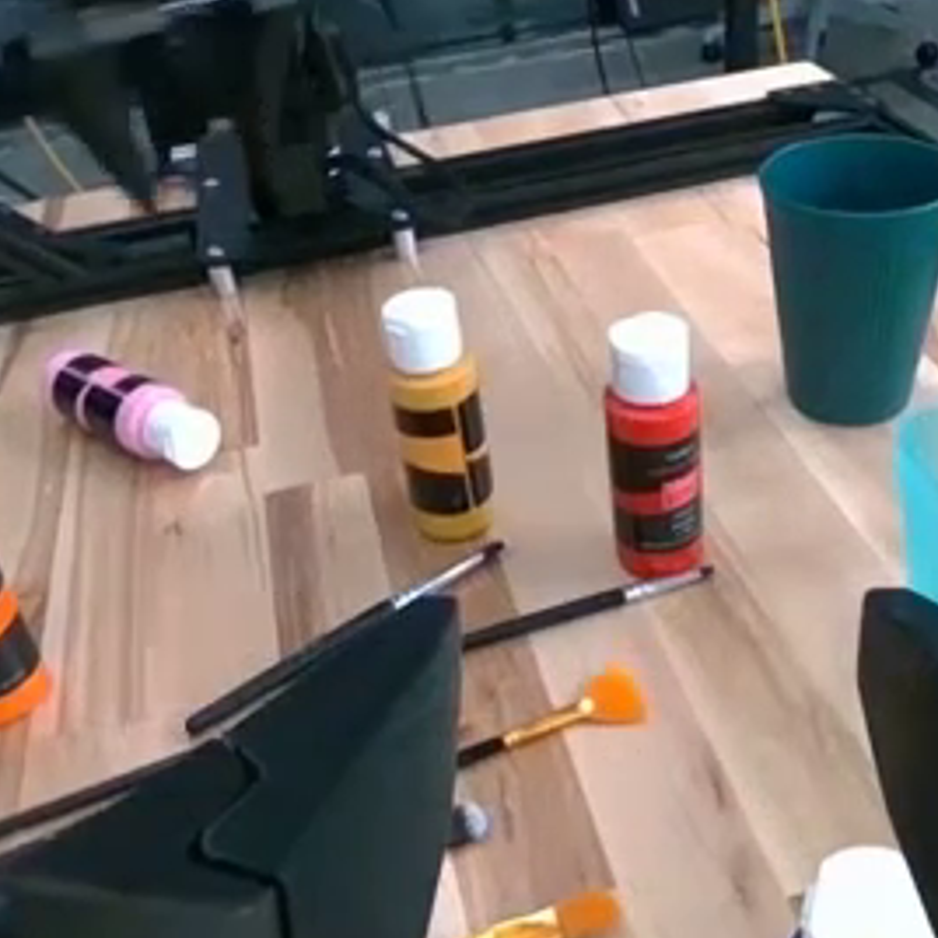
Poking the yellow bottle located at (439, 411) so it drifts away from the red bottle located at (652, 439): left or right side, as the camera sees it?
right
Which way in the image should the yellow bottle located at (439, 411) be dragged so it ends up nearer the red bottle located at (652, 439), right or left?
right
